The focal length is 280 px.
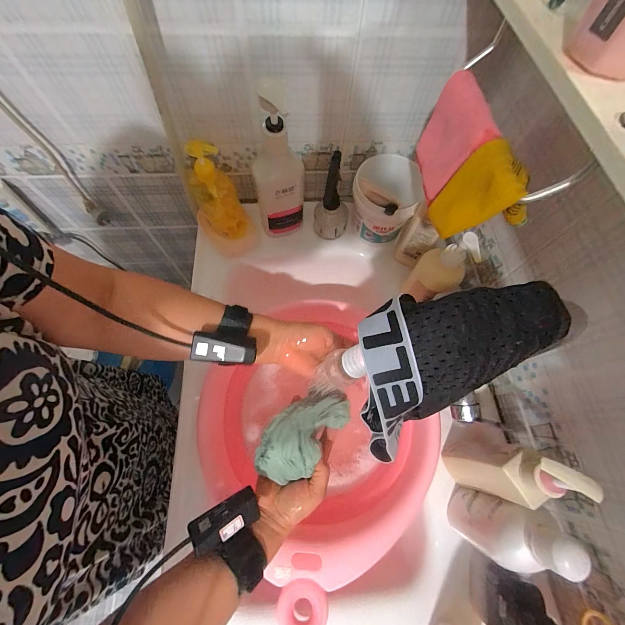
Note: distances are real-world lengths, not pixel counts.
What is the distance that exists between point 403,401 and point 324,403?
8.18 inches

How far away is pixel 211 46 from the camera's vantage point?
369 mm

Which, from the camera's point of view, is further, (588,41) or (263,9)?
(263,9)

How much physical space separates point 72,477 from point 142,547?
1.272 feet

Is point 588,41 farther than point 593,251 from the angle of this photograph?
No

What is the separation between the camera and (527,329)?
17.4 centimetres

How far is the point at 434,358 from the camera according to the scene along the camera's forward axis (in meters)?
0.186

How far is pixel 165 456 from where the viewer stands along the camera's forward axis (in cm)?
58.0

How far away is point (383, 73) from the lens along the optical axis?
0.401 metres

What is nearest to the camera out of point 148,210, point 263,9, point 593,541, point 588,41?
point 588,41

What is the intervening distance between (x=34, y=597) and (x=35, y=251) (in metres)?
0.245

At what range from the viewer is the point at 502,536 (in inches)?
12.26

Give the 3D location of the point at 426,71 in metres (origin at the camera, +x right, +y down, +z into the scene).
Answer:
(0.159, -0.336, 0.391)

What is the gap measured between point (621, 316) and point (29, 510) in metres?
0.508

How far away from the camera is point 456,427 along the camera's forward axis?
17.79 inches

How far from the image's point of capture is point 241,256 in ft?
1.911

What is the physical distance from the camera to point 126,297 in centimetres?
30.3

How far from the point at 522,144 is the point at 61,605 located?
31.33 inches

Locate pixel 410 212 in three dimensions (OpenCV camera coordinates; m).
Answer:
(0.166, -0.170, 0.478)

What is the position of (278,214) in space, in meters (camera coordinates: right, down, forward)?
(-0.063, -0.181, 0.517)

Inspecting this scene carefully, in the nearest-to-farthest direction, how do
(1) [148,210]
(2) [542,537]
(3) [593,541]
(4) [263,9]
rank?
(2) [542,537]
(3) [593,541]
(4) [263,9]
(1) [148,210]

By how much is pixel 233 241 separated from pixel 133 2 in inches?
13.22

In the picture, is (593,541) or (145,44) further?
(145,44)
